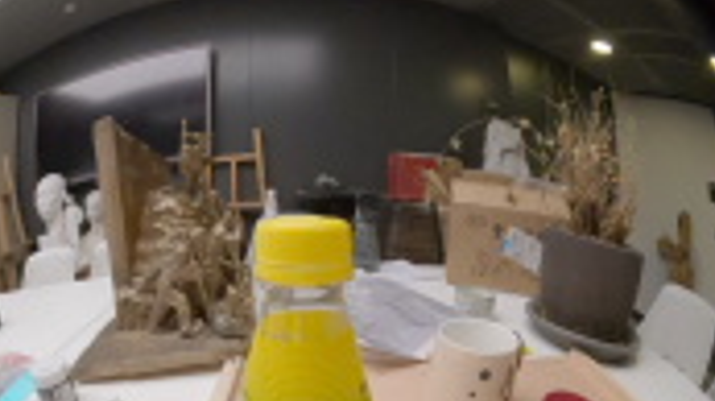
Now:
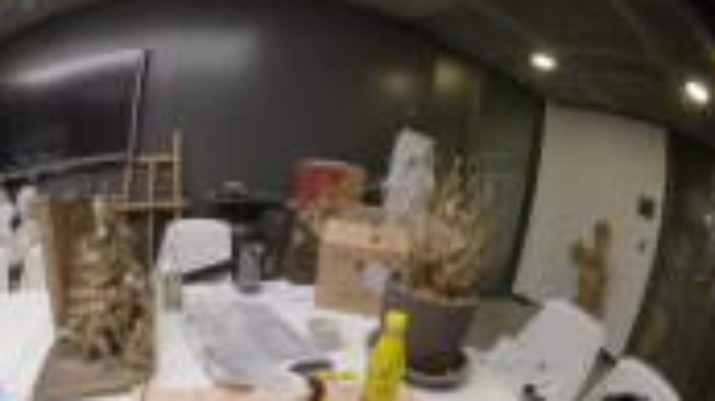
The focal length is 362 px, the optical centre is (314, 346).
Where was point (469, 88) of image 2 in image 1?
[539, 81]
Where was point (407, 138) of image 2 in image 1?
[495, 128]
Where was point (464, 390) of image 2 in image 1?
[640, 367]
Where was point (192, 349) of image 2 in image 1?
hidden
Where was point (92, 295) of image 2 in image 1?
[169, 246]
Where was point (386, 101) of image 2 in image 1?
[462, 97]
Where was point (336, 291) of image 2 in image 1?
[473, 262]
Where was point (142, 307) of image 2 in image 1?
[236, 274]
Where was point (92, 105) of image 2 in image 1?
[161, 106]
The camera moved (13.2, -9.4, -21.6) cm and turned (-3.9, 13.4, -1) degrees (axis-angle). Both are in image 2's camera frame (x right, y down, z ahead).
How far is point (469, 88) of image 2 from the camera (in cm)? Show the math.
Match in image 1: (539, 81)
Lens distortion: too large to triangulate
Depth ~ 257.8 cm
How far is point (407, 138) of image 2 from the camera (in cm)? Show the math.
Match in image 1: (495, 128)
Lens distortion: too large to triangulate
Depth ~ 216.6 cm
